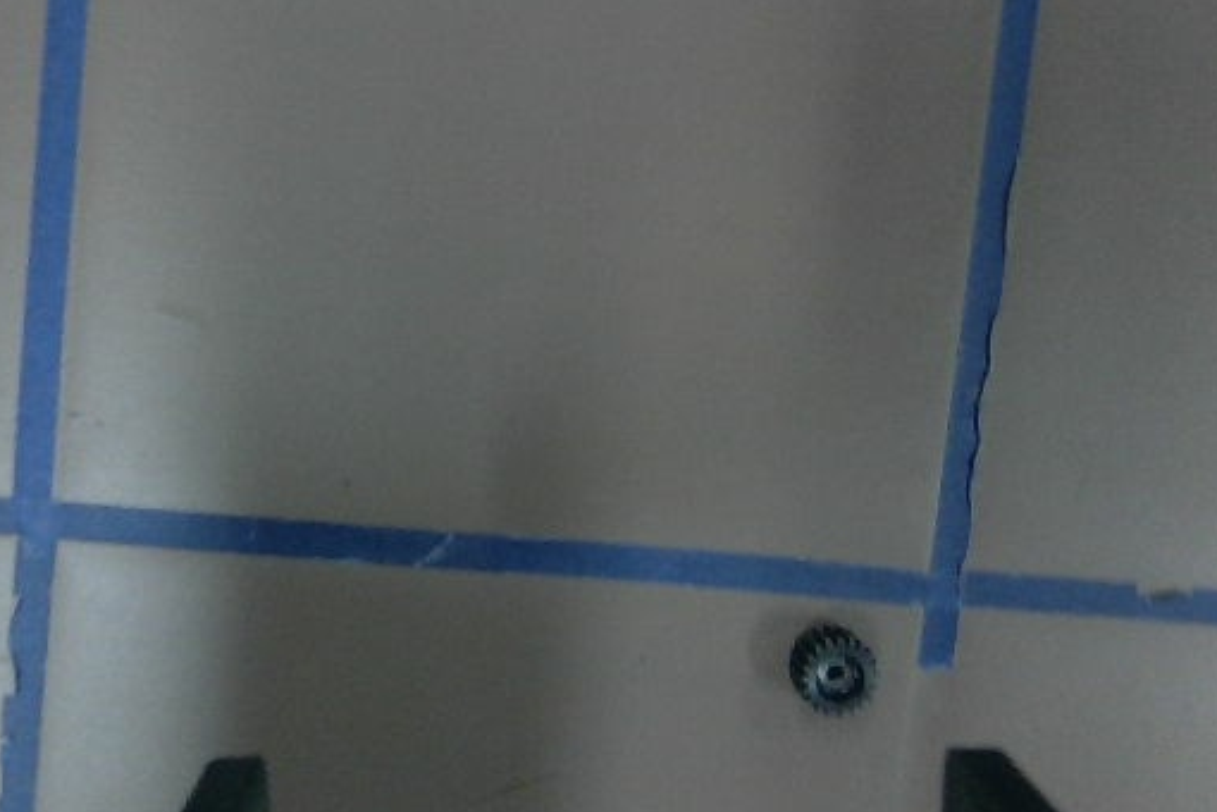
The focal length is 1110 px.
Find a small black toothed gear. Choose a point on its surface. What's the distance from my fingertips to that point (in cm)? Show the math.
Where the fingertips would meet: at (598, 774), depth ≈ 16.0 cm
Small black toothed gear: at (831, 669), depth ≈ 30.2 cm
Ahead = object depth - fingertip depth = 30.2 - 16.0 = 14.2 cm
Right of the fingertips ≈ 7.5 cm
Down from the fingertips ≈ 2.2 cm
Straight-line distance = sqrt(ahead^2 + right^2 + down^2) = sqrt(14.2^2 + 7.5^2 + 2.2^2) = 16.2 cm
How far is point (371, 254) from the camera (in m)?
0.287
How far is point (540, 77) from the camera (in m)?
0.286
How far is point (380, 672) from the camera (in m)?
0.296
